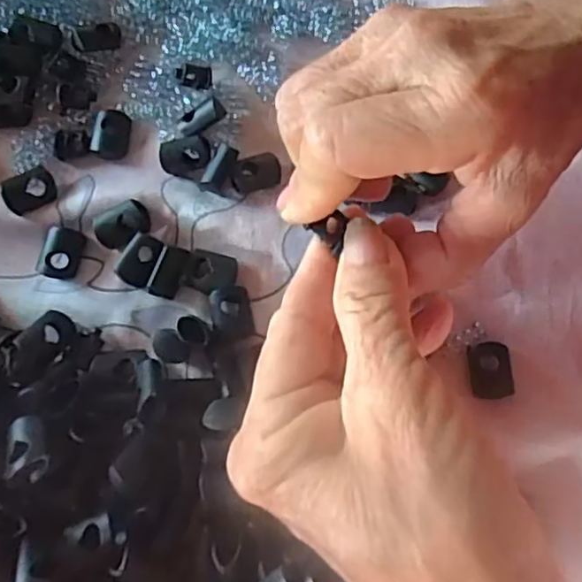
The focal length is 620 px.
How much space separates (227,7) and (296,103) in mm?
117

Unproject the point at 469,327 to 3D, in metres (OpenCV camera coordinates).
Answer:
(0.069, 0.012, 0.243)

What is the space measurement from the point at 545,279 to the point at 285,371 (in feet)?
0.386

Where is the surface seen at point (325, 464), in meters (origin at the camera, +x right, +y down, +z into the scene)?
(0.010, 0.042, 0.175)

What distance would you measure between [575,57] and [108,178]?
0.188 m

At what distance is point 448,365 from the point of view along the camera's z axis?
9.43 inches

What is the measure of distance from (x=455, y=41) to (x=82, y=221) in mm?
170

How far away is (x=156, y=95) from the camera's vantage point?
26.8 cm

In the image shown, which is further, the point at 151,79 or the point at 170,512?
the point at 151,79

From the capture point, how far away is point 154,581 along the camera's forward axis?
8.95 inches

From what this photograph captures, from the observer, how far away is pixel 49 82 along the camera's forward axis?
0.270 m

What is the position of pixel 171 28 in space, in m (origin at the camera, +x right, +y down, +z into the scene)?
(-0.055, -0.121, 0.271)

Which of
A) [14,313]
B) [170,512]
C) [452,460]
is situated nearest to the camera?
[452,460]

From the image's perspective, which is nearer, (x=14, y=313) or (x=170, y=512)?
(x=170, y=512)

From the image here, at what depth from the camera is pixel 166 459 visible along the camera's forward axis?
9.25 inches

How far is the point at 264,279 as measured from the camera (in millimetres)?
255

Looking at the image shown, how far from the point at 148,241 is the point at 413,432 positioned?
136mm

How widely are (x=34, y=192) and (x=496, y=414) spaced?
0.201 m

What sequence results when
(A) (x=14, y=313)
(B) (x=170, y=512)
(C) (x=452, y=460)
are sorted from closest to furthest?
(C) (x=452, y=460)
(B) (x=170, y=512)
(A) (x=14, y=313)

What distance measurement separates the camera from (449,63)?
0.512ft

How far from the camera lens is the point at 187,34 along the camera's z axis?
0.269 meters

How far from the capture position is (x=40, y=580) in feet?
0.735
